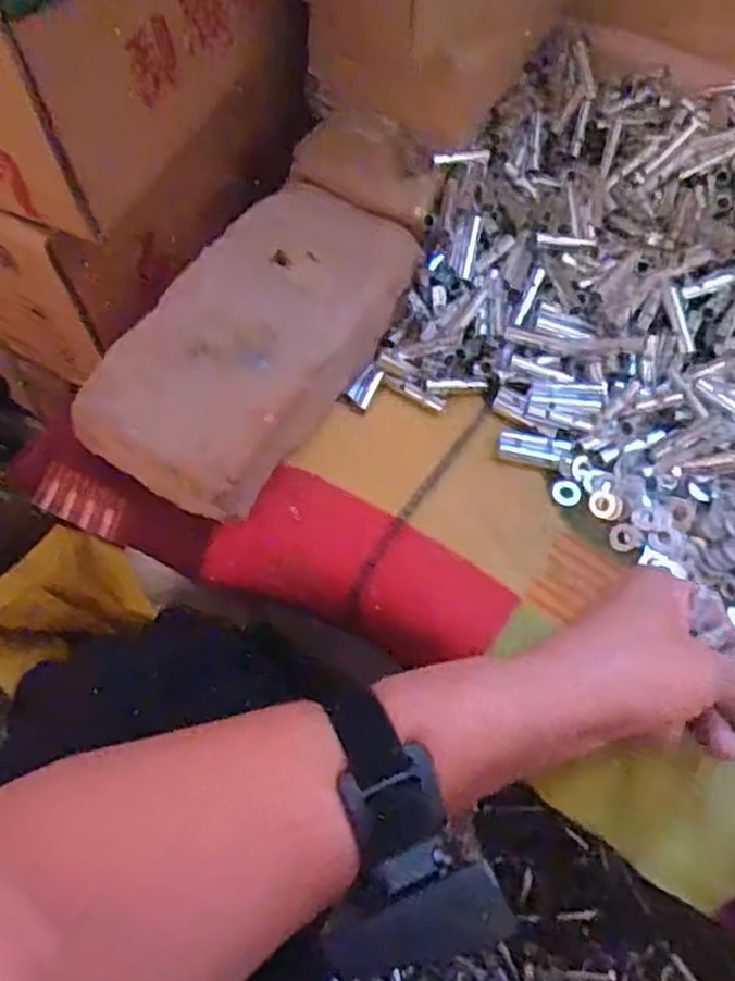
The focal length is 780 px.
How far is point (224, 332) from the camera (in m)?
0.45
